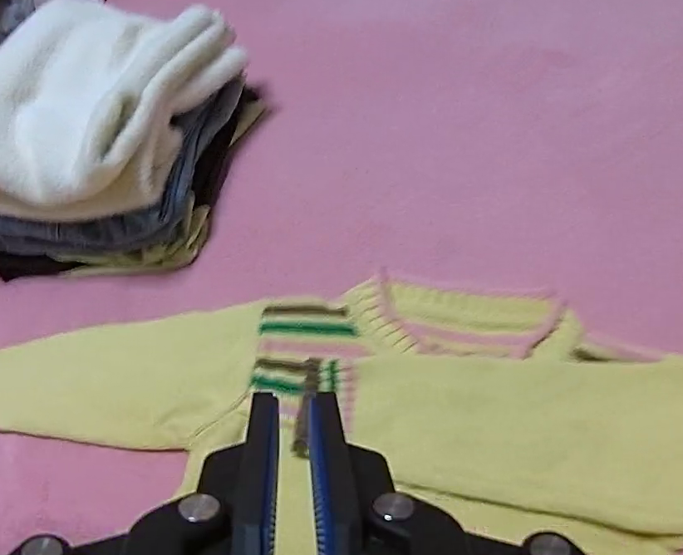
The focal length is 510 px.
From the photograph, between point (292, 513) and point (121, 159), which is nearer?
point (292, 513)

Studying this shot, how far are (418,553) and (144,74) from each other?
0.39 meters

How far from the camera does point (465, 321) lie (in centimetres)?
32.1

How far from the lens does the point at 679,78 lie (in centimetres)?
44.1

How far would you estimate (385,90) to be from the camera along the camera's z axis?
504 mm

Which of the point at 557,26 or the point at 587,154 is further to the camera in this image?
the point at 557,26

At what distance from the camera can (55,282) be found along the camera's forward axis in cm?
41.8

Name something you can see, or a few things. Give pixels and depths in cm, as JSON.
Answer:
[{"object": "pink bed", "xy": [539, 116], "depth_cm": 43.7}, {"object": "yellow cardigan", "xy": [454, 432], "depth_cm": 26.3}]

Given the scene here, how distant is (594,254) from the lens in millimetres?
333

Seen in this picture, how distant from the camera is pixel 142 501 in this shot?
271mm

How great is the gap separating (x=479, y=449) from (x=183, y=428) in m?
0.18

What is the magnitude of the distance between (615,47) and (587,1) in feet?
0.47

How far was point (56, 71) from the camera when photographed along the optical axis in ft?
1.31

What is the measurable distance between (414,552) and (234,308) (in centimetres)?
30.1

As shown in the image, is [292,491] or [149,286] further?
[149,286]

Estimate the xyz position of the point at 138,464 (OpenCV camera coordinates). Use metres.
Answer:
(-0.127, 0.120, 0.289)

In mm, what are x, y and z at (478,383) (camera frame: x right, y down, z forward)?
(79, 60, 280)

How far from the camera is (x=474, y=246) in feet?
1.18
